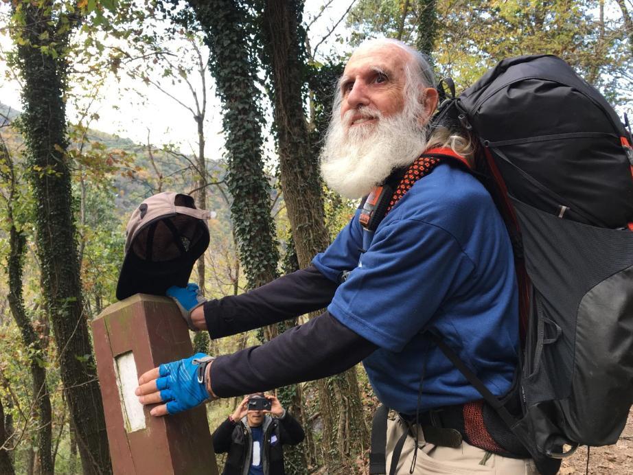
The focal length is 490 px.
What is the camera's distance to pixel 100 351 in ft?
6.93

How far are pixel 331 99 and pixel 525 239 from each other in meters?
7.75

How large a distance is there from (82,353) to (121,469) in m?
7.66

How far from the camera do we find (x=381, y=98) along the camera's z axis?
2113 millimetres

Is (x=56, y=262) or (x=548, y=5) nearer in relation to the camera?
(x=56, y=262)

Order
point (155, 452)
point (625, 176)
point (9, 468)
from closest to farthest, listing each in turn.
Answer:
1. point (625, 176)
2. point (155, 452)
3. point (9, 468)

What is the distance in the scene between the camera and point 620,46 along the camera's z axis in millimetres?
13539

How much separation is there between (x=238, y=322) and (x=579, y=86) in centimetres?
172

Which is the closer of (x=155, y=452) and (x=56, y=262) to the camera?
(x=155, y=452)

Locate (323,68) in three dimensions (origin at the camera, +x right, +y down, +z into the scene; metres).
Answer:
(0.12, -3.09, 9.03)

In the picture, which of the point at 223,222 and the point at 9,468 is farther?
the point at 223,222

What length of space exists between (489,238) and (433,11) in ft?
35.3

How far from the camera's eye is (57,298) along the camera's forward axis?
352 inches

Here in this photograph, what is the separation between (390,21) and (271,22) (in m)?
8.99

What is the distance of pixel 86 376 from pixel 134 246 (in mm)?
7604

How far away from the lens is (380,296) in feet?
5.13

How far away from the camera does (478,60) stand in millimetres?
14961

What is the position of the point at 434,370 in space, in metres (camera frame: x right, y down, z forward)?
(0.41, 0.45, 1.69)

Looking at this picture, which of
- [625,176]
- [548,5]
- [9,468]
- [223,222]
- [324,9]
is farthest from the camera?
[223,222]

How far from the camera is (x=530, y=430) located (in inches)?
60.6

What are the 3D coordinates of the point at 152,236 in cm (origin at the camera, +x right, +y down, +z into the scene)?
(-75, 0, 225)

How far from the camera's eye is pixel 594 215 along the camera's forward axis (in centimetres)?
151

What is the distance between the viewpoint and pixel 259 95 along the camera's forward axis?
7.82 metres
